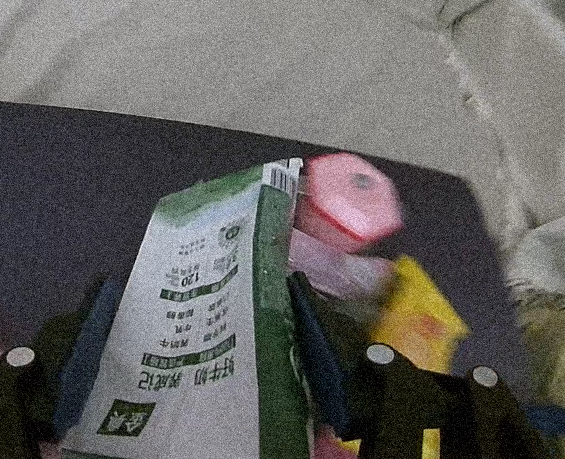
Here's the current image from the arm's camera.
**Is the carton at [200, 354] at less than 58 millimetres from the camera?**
No.

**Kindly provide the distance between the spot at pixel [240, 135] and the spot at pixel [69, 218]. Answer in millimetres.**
140 millimetres.

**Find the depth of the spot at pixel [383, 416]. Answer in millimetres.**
66 millimetres.

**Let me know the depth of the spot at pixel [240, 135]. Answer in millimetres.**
277 millimetres.

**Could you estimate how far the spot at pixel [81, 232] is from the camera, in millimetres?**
192 millimetres.

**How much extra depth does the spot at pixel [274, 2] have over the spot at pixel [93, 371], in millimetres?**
385 millimetres.

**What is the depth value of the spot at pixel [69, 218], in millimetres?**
193 millimetres.

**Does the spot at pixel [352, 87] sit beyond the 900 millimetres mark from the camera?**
No.

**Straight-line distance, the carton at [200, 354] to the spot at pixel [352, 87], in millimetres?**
397 millimetres.

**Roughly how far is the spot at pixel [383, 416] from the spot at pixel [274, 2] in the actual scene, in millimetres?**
541 millimetres.

